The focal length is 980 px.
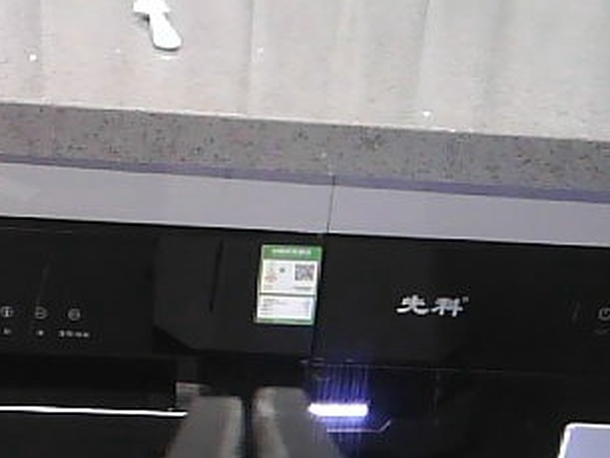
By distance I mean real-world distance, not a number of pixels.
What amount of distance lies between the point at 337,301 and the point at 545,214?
6.45 inches

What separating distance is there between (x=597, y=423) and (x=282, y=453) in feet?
2.523

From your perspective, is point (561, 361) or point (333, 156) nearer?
point (333, 156)

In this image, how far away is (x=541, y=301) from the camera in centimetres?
76.9

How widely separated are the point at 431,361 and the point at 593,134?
0.689ft

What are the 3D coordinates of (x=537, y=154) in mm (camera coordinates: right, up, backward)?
(160, 52, -700)

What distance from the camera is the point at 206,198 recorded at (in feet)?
2.294

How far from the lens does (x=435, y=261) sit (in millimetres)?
745

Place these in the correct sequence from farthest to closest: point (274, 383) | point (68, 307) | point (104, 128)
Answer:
point (274, 383)
point (68, 307)
point (104, 128)

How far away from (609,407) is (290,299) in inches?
10.92

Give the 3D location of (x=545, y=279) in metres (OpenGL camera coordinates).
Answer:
(0.180, -0.038, -0.761)

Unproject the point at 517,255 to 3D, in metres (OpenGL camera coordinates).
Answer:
(0.157, -0.020, -0.749)

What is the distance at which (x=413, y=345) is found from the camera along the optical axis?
77.1 cm

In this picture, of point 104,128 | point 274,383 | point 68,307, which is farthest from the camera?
point 274,383

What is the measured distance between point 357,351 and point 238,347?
0.092 metres

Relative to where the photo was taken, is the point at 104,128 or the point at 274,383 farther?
the point at 274,383

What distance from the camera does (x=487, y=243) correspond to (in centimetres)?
74.3

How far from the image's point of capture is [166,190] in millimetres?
693

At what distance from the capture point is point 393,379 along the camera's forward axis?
782 mm

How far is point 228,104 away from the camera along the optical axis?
690mm

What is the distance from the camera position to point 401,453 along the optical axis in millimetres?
811

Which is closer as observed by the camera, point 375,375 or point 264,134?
point 264,134

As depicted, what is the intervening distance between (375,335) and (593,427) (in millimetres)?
202
